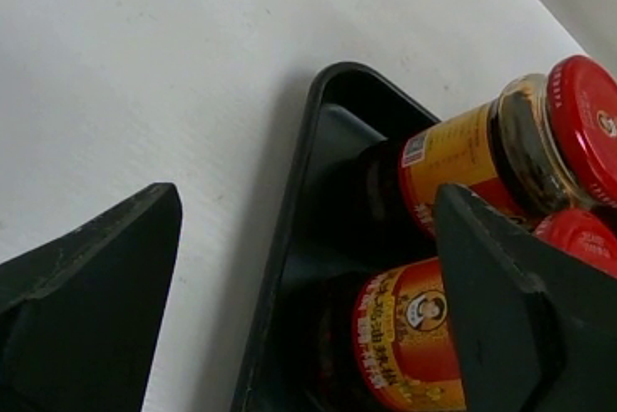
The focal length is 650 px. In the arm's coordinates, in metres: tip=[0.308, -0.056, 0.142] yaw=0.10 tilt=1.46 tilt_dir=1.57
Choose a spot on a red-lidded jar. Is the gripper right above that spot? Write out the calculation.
Red-lidded jar: pixel (559, 143)
Spot straight below the gripper: (66, 310)
Gap right in the image ≈ 0.128 m
Gap up in the image ≈ 0.063 m
Image right, in the arm's axes = (cos(yaw), sin(yaw)) = (cos(0.10), sin(0.10)) = (0.995, 0.100)
Image up, in the arm's axes = (-sin(yaw), cos(yaw)) = (-0.100, 0.995)
Move = gap right × image right + gap up × image up = 0.128 × (0.995, 0.100) + 0.063 × (-0.100, 0.995) = (0.121, 0.075) m
Goal = tip + move = (0.308, -0.056) + (0.121, 0.075) = (0.429, 0.019) m
Length of the move = √(0.121² + 0.075²) = 0.142 m
Lined up (within 0.02 m)? 0.142 ≥ 0.02, so no
